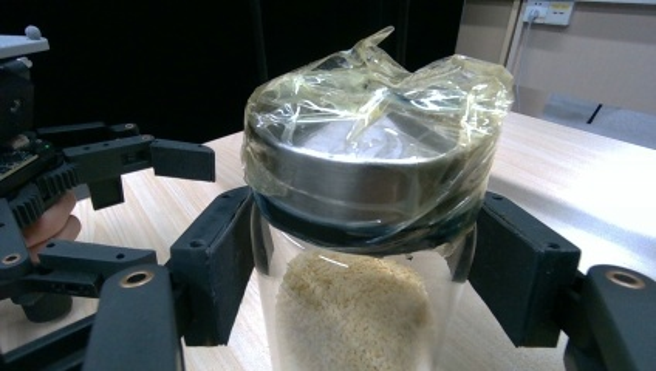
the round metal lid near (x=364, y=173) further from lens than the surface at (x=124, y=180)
No.
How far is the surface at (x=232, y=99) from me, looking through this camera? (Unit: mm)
1246 mm.
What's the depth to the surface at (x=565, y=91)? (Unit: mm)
1427 mm.
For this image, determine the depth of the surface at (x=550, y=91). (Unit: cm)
147.2 cm.
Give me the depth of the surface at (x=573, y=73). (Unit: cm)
137.9 cm.
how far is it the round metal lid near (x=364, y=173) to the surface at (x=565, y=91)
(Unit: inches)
69.1 in.
